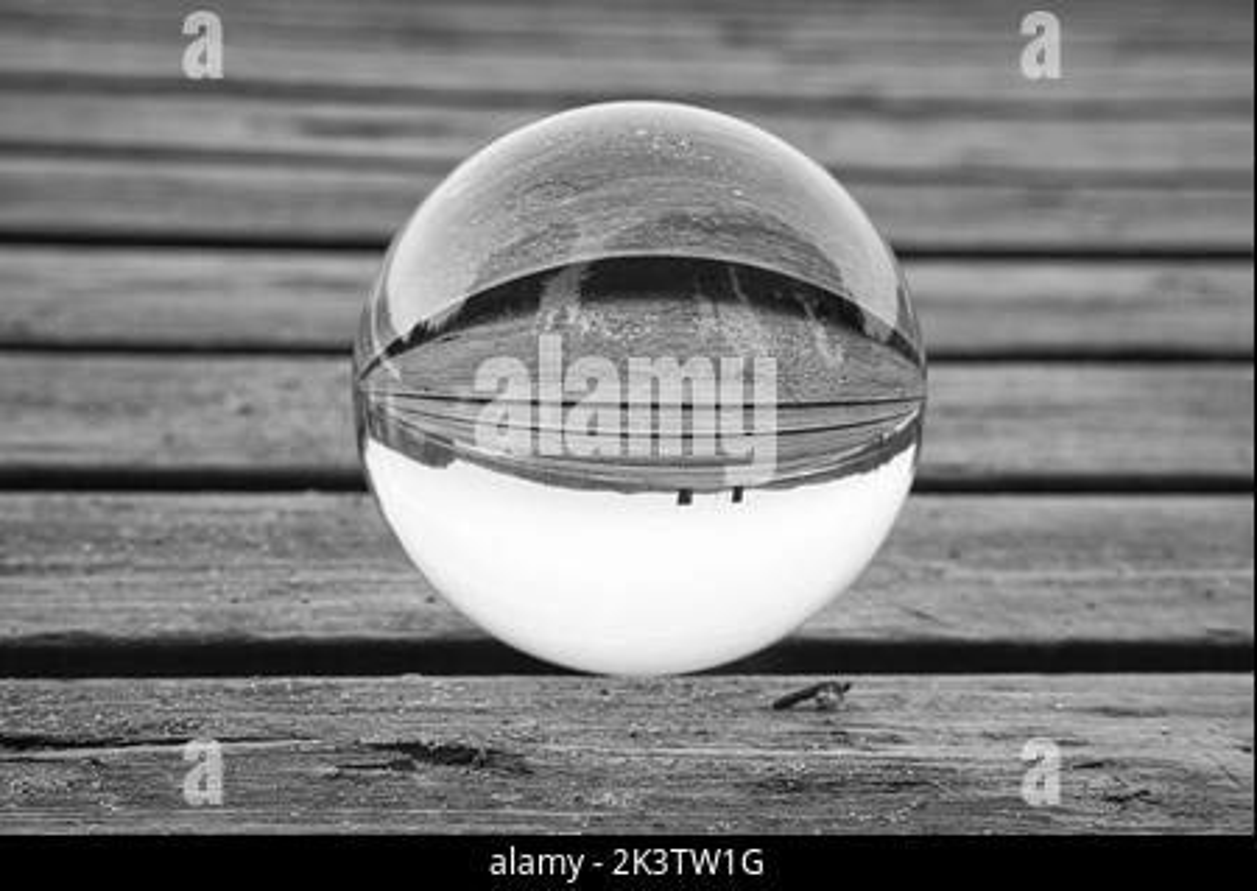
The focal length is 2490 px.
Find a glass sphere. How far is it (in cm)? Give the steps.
Position in the image: (641, 389)
Edge pixels: (568, 115), (708, 663)
Size in the image = sqrt((708 - 568)**2 + (663 - 115)**2) = 566 px
Actual size ~ 7.9 cm
Distance = focal length * actual size / size in the image = 2490 * 7.9 / 566 = 34.8 cm
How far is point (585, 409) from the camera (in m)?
0.339
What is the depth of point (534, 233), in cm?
34.9
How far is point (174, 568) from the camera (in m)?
0.423
